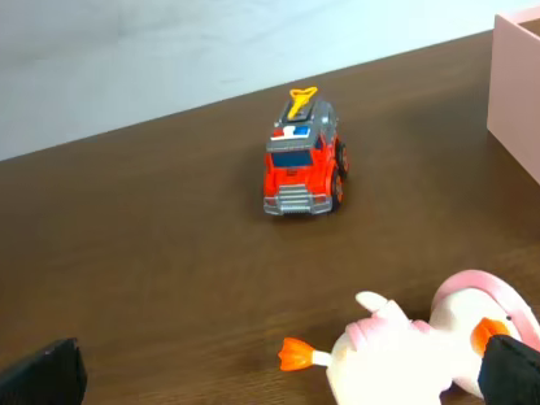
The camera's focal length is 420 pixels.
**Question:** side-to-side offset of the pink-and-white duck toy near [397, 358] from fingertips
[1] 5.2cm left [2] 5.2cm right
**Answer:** 2

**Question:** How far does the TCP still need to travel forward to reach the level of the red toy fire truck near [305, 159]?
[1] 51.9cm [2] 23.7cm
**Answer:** 2

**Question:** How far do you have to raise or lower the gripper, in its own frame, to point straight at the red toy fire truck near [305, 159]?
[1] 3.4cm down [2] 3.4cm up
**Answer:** 1

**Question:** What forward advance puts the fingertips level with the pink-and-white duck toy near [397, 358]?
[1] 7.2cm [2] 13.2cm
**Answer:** 1

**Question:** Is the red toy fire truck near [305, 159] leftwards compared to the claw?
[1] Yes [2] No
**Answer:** 2

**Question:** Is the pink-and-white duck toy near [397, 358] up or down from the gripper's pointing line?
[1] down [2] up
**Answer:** 1

